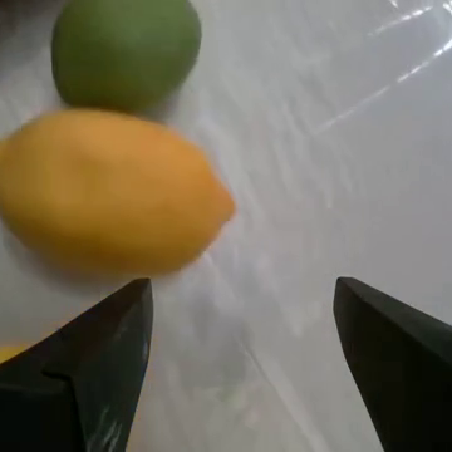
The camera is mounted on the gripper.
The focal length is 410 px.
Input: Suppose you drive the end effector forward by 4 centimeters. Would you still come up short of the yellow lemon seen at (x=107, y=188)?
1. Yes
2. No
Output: 2
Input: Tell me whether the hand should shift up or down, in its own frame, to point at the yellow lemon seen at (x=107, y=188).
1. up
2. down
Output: 1
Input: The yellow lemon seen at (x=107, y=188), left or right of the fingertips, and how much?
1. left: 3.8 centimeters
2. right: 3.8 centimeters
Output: 1
